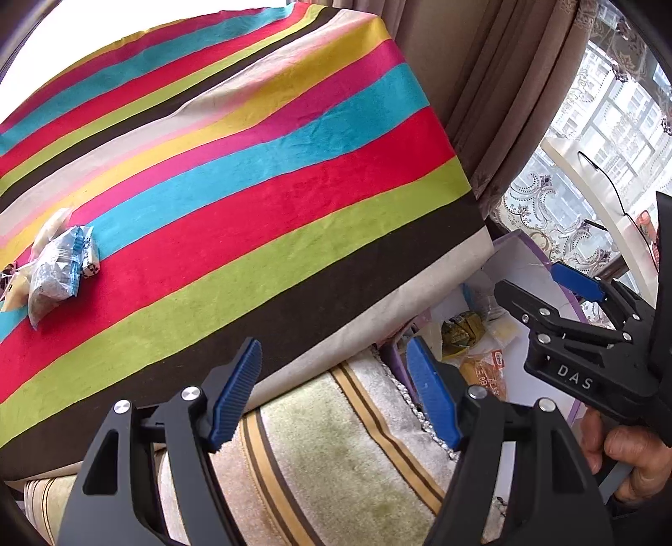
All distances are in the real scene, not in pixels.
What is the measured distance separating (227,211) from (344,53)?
0.837 feet

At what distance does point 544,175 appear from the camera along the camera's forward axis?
717mm

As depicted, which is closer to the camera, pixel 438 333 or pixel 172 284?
pixel 172 284

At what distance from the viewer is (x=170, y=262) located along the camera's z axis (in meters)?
0.177

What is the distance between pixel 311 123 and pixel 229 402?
30.3 centimetres

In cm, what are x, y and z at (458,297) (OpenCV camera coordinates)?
(19.3, 3.2, 37.4)

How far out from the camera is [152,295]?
0.161 meters

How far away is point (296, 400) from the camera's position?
0.477 ft

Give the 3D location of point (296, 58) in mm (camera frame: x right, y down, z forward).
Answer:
(-51, -289, 249)

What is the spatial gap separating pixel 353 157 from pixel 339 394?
0.240 meters

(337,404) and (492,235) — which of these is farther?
(492,235)

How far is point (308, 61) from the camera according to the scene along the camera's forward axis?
248 millimetres

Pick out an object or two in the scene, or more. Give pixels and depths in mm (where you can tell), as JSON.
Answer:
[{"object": "striped tablecloth", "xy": [260, 177], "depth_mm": 235}, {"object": "striped sofa cushion", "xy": [319, 458], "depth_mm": 110}, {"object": "blue-and-white packet", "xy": [63, 269]}]

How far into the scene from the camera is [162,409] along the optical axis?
0.067m

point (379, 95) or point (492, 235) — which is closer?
point (379, 95)

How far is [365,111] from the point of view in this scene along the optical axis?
10.43 inches

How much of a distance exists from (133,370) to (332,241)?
0.612 feet

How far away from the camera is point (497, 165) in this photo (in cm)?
60.5
